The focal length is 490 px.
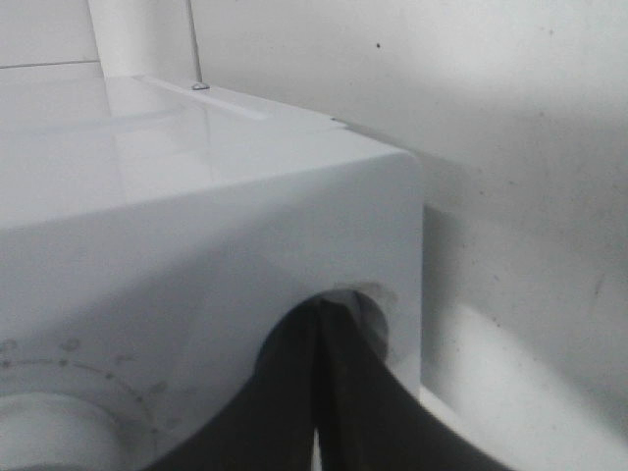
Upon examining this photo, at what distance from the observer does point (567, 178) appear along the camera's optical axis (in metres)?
0.101

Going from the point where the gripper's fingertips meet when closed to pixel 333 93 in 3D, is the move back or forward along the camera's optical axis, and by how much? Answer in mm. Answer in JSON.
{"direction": "forward", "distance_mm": 59}

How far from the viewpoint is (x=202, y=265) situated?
0.094m

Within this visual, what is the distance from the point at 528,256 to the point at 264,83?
159mm

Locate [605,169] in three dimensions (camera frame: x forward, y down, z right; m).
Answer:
(0.093, -0.009, 0.055)

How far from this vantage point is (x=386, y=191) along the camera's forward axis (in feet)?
0.365

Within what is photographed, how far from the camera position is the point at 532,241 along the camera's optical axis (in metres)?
0.112

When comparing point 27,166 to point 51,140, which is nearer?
point 27,166

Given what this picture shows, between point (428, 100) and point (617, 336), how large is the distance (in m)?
0.072

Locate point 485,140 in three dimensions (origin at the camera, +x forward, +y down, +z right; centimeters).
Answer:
(11.8, -1.8, 4.1)

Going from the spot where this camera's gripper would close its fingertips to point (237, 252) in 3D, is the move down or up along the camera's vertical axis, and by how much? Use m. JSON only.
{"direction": "up", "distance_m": 0.024}

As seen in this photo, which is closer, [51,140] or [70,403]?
[70,403]

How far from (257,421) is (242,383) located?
36 millimetres

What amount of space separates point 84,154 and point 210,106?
0.286 feet

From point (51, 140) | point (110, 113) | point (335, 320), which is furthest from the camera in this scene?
point (110, 113)

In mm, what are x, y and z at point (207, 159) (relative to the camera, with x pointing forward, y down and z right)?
(113, -13, -25)

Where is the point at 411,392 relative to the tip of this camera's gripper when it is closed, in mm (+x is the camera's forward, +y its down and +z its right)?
(14, 17, 26)

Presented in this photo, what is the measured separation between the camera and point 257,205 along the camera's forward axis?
97mm

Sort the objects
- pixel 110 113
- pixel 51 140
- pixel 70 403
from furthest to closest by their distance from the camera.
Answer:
pixel 110 113
pixel 51 140
pixel 70 403

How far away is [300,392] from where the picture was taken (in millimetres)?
80

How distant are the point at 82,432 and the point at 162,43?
1.268ft

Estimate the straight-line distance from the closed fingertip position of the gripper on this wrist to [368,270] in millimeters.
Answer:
23

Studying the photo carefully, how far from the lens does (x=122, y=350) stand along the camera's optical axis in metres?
0.091

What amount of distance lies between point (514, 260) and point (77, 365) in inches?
3.79

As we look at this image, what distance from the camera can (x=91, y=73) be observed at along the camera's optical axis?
81.1cm

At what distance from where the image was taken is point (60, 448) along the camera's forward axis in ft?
0.249
